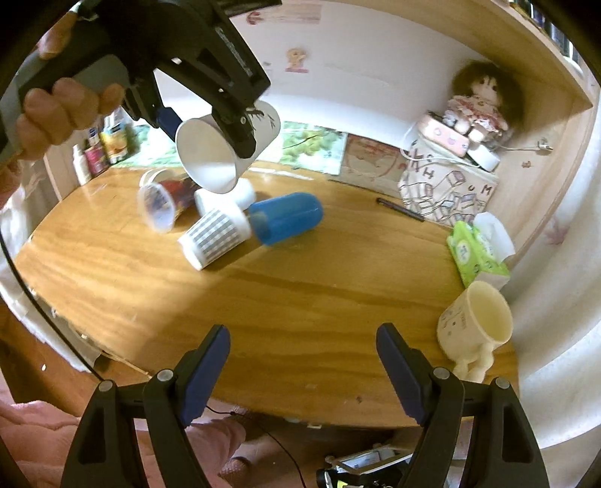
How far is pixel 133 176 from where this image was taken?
453 millimetres

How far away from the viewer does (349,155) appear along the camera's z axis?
1.727 ft

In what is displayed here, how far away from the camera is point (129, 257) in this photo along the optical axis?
0.295 meters

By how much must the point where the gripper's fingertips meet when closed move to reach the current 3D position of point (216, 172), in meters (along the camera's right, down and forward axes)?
(-0.069, -0.108, 0.031)

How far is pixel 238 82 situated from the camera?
84mm

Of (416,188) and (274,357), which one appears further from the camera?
(416,188)

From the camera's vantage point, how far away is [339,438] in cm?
72.2

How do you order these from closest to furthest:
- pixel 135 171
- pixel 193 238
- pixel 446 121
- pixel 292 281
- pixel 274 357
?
1. pixel 274 357
2. pixel 193 238
3. pixel 292 281
4. pixel 446 121
5. pixel 135 171

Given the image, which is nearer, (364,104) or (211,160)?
(211,160)

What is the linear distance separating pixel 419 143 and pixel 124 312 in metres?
0.606

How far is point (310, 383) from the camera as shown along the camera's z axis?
0.738 feet

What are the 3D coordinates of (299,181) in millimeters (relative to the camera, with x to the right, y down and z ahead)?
(-9, -183, 486)

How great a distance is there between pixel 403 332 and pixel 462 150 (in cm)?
38.1

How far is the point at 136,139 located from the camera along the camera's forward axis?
1.724ft

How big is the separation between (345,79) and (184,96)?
0.415 m

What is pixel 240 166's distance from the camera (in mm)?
157

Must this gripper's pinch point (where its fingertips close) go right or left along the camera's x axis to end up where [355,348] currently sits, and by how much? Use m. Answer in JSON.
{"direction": "right", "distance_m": 0.059}

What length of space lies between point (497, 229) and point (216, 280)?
1.510ft

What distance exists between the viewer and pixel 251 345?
0.803ft

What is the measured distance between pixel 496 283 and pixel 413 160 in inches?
12.06

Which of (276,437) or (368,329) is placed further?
(276,437)

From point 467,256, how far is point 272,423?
85.5cm

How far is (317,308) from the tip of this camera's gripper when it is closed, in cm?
16.0

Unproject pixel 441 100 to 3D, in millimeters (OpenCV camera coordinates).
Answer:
(316, -378, 361)

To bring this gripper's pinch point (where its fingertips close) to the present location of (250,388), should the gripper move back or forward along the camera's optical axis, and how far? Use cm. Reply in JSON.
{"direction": "forward", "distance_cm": 8.3}

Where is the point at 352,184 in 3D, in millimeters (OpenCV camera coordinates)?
(112, -185, 503)

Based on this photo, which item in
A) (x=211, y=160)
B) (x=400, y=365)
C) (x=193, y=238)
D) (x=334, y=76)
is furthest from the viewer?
(x=334, y=76)
